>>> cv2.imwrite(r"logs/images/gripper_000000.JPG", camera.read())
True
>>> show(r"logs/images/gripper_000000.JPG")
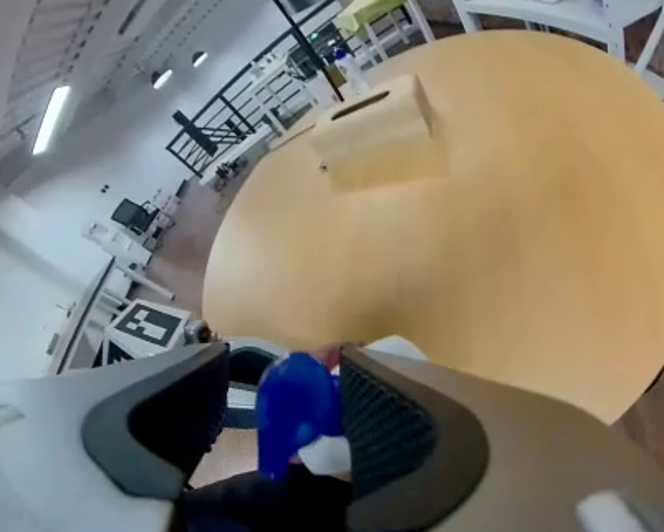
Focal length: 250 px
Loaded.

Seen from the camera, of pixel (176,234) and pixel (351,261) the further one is pixel (176,234).
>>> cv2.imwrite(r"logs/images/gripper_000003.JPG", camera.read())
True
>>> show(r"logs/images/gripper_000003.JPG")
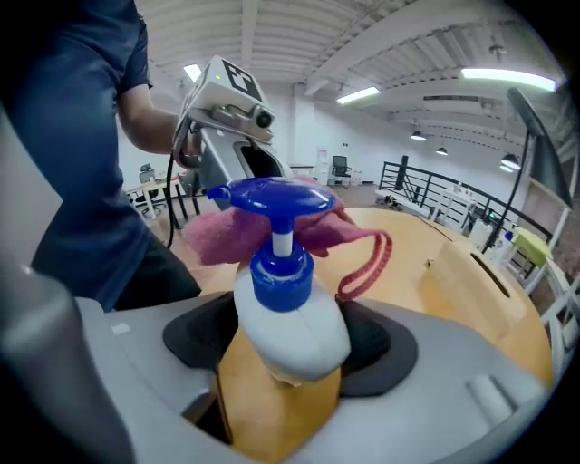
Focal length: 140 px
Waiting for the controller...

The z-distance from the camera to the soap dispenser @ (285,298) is 5.5 cm.
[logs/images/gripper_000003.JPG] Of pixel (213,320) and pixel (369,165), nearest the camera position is pixel (213,320).
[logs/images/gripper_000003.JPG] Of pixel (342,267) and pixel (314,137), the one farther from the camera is pixel (314,137).
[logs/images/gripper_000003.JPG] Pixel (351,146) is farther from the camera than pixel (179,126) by 360.2 cm.
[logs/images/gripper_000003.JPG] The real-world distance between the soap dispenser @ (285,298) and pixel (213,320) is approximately 4.2 cm.
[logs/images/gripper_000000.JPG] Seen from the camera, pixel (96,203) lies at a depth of 283.3 cm.
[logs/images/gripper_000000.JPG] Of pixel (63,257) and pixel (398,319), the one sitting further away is pixel (63,257).
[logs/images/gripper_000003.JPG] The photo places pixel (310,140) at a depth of 336.6 cm.
